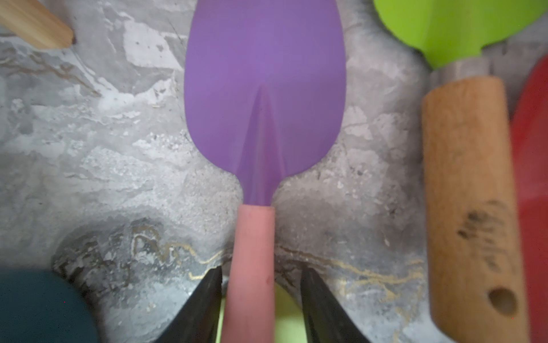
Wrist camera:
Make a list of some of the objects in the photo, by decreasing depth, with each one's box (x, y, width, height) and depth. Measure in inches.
- yellow-green round object: [216, 284, 91, 59], 3.7 in
- green trowel: [374, 0, 174, 343], 2.2 in

